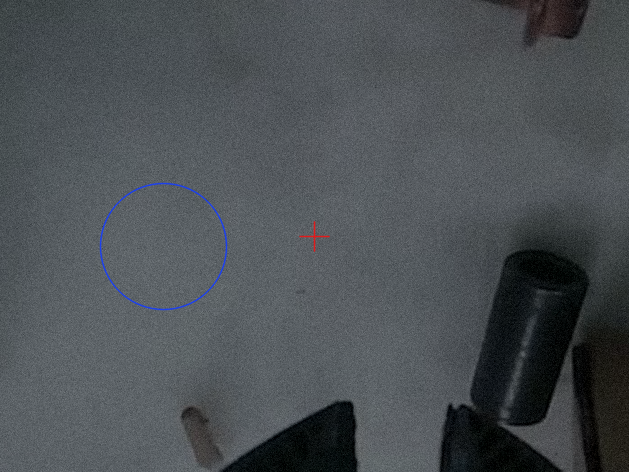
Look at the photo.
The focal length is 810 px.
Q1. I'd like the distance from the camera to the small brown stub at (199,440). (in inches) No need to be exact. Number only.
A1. 8

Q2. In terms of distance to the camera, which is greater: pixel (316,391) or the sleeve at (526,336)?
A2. pixel (316,391)

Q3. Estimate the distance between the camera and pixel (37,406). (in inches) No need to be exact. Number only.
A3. 8

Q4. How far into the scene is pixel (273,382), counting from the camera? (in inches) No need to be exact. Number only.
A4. 7

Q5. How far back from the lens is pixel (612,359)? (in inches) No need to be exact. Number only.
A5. 6

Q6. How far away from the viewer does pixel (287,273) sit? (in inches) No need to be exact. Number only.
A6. 7

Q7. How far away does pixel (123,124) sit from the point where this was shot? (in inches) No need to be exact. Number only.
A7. 7

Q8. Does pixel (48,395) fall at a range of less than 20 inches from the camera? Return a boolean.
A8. True

